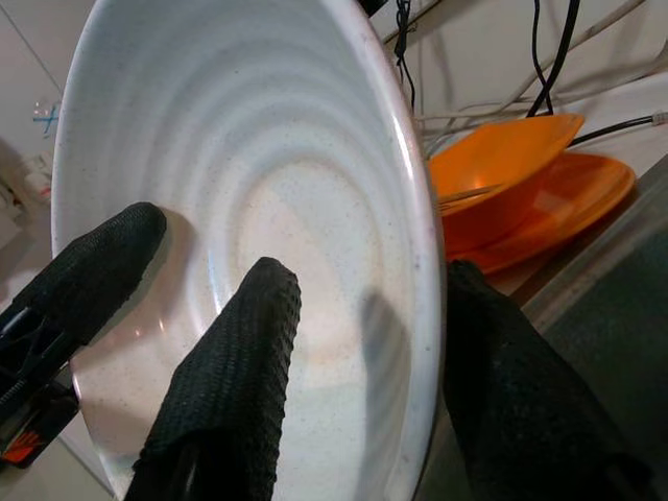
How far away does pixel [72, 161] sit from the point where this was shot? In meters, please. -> 0.158
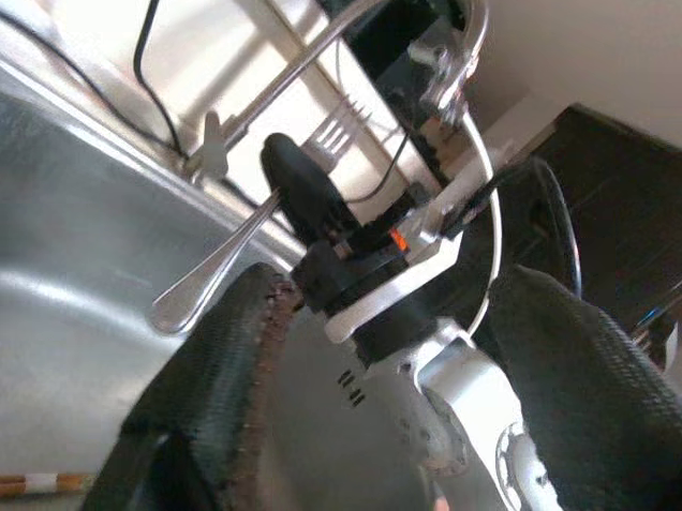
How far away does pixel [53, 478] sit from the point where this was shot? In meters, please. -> 0.341
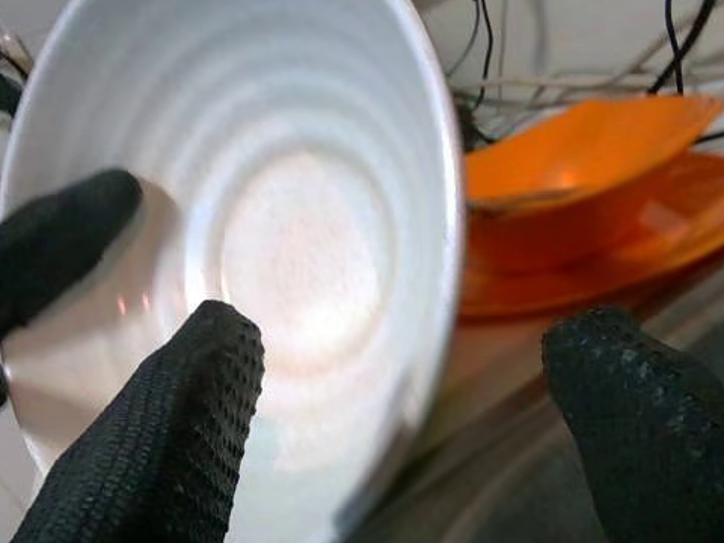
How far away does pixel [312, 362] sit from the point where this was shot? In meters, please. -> 0.187
